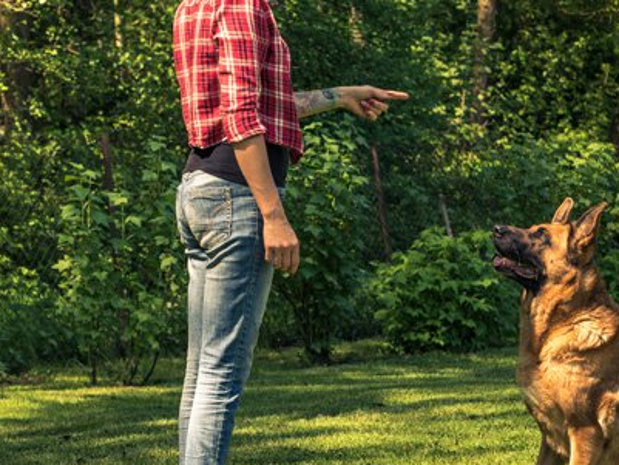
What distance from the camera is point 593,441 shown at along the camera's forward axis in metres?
6.10

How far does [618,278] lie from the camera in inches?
696

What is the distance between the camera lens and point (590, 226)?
620 cm

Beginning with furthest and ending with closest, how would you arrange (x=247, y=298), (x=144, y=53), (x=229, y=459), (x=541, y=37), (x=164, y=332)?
1. (x=541, y=37)
2. (x=144, y=53)
3. (x=164, y=332)
4. (x=229, y=459)
5. (x=247, y=298)

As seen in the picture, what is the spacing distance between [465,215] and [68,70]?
545 centimetres

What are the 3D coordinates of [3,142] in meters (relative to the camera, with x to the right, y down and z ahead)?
(-2.98, -0.88, 15.19)

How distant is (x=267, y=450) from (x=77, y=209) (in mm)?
4216

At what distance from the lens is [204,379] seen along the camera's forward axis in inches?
216

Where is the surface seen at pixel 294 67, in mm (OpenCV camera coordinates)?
(-197, -2110, 19637)

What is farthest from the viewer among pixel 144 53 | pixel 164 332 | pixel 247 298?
pixel 144 53

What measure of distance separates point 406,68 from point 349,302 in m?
7.85

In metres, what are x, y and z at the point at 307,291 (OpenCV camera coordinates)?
(-0.01, 0.53, 13.93)

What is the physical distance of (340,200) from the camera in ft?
45.3

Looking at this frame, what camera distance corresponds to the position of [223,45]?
5264 millimetres

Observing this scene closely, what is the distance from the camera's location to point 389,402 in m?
11.0

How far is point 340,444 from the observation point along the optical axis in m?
8.98

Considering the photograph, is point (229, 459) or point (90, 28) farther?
point (90, 28)

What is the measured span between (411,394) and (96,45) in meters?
11.0

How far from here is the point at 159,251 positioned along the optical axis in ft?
41.7

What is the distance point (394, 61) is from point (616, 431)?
15308mm

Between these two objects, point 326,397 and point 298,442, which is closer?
point 298,442

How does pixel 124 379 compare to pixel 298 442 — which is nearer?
pixel 298 442

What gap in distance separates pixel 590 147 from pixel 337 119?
15.2 feet
